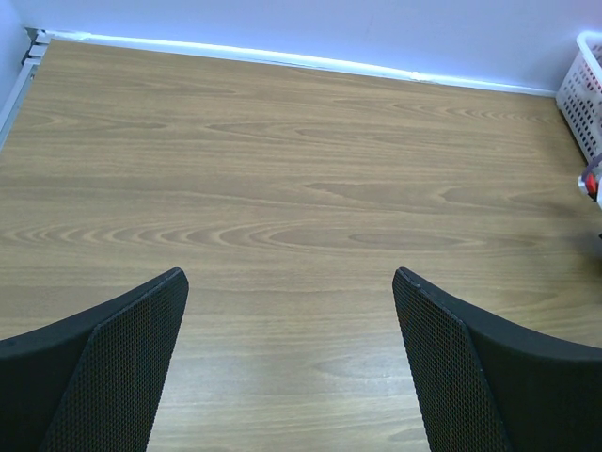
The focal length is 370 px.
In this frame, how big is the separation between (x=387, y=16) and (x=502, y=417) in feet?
2.02

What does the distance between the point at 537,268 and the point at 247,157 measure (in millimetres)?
402

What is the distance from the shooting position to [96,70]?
1.676 feet

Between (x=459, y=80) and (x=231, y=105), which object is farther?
(x=459, y=80)

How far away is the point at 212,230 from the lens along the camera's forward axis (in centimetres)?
42.0

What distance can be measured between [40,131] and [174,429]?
1.257ft

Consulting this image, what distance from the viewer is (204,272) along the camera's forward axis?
1.291ft

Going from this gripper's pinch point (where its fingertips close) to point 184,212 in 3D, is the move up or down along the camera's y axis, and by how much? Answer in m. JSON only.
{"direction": "up", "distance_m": 0.040}

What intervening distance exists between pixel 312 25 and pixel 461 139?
0.29 metres

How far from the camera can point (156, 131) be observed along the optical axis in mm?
475

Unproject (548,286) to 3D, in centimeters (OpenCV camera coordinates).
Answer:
(31.1, 7.1, 46.2)

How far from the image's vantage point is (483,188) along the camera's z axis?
525 millimetres

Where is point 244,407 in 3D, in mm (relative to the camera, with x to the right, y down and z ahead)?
(-55, 162, 337)

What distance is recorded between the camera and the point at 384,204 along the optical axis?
0.48 meters

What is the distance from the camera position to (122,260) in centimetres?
38.5

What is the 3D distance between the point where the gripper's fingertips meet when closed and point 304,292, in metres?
0.26

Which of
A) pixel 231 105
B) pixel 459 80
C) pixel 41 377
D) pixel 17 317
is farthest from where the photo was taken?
pixel 459 80

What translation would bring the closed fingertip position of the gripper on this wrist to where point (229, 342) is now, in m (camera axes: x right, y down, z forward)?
(-0.066, 0.091, 0.214)

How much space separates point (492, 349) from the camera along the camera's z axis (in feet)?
0.24

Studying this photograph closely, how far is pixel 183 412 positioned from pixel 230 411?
4.1 centimetres

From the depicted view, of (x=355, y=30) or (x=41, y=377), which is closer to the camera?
(x=41, y=377)

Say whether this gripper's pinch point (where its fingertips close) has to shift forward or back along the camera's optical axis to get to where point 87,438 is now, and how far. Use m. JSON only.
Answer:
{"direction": "back", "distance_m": 0.067}

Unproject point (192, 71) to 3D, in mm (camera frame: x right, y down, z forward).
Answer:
(-165, -236, 542)

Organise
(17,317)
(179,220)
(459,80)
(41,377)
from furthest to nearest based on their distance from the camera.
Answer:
(459,80), (179,220), (17,317), (41,377)

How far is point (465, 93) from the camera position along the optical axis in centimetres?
62.8

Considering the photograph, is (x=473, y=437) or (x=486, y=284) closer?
(x=473, y=437)
